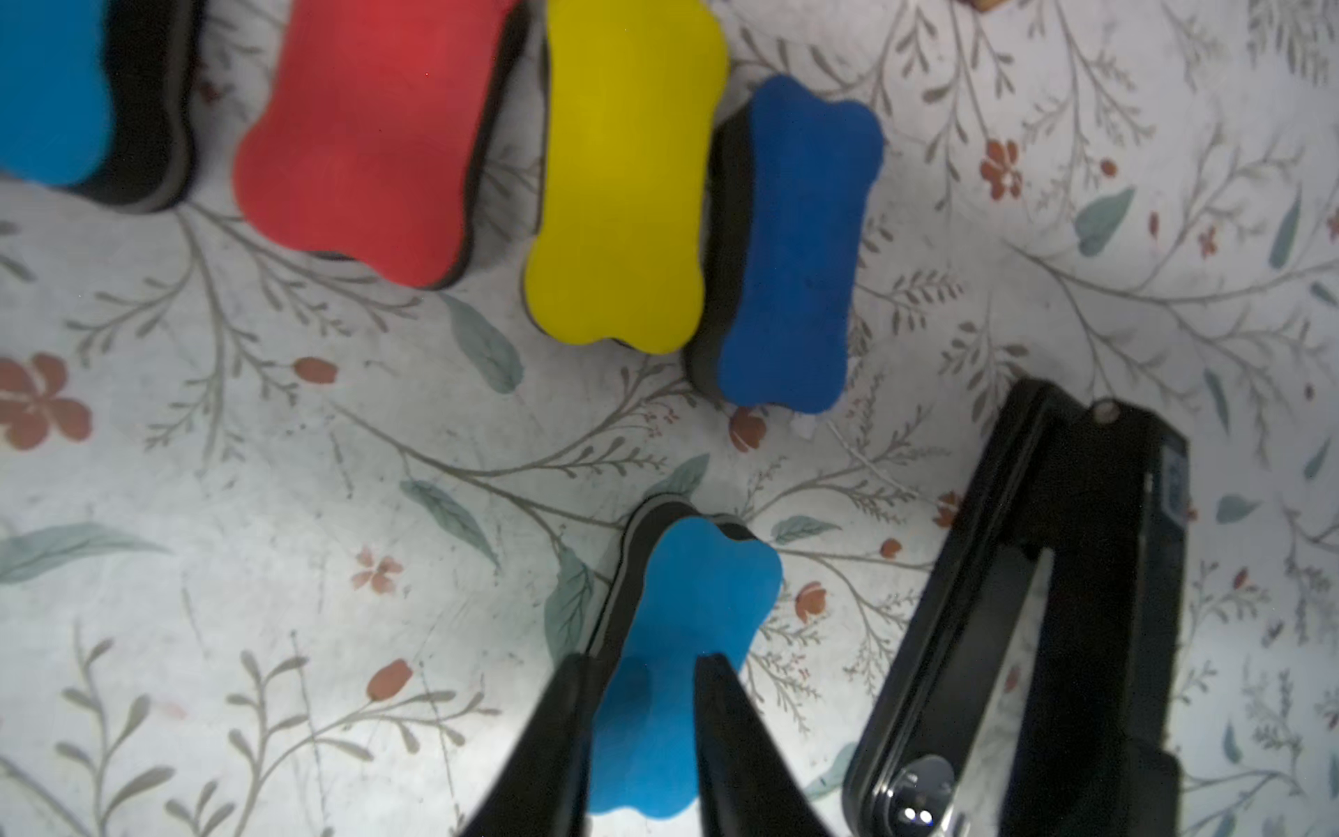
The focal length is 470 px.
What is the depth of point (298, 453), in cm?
10.4
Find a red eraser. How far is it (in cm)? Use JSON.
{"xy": [360, 155], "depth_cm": 8.4}
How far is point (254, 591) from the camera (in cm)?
10.4
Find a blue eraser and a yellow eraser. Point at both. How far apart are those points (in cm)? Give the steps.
Blue eraser: pixel (797, 152), depth: about 10.8 cm
Yellow eraser: pixel (639, 59), depth: about 9.7 cm
Gap in the image plane: about 3.8 cm
Depth gap = 10.8 - 9.7 = 1.1 cm
Distance = sqrt(gap in the image plane^2 + depth gap^2) = sqrt(3.8^2 + 1.1^2) = 4.0 cm
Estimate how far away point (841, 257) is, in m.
0.114
